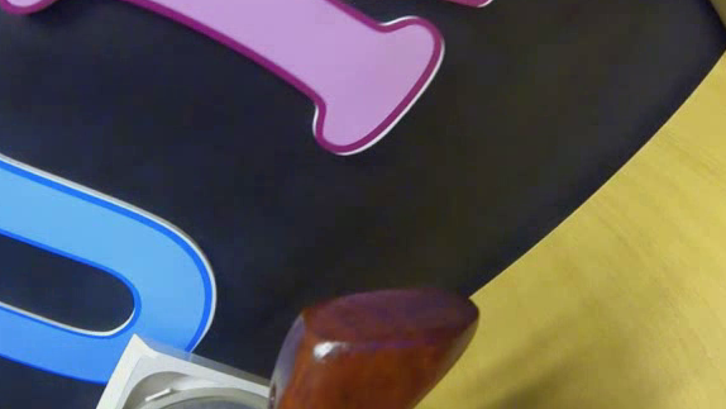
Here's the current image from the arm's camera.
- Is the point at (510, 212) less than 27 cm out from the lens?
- no
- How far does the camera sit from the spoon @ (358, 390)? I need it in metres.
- roughly 0.064 m
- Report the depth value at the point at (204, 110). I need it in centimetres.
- roughly 23.4 cm
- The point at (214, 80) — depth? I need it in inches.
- roughly 8.8 in
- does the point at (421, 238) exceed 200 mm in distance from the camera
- yes
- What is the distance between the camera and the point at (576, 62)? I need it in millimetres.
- roughly 312 mm
